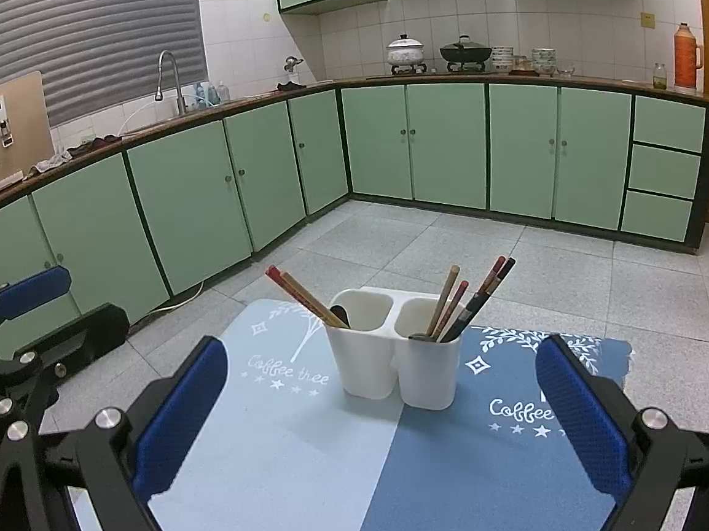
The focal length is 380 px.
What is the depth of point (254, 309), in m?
0.624
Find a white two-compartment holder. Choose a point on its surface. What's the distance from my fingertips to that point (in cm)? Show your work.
Where the fingertips would meet: pixel (385, 339), depth ≈ 12.9 cm
White two-compartment holder: pixel (375, 353), depth ≈ 39.5 cm
Ahead = object depth - fingertip depth = 39.5 - 12.9 = 26.6 cm
Right of the fingertips ≈ -0.8 cm
Down from the fingertips ≈ 9.1 cm
Total distance = √(ahead² + right² + down²) = √(26.6² + (-0.8)² + 9.1²) = 28.1 cm
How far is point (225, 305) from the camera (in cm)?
153.4
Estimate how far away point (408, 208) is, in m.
2.302
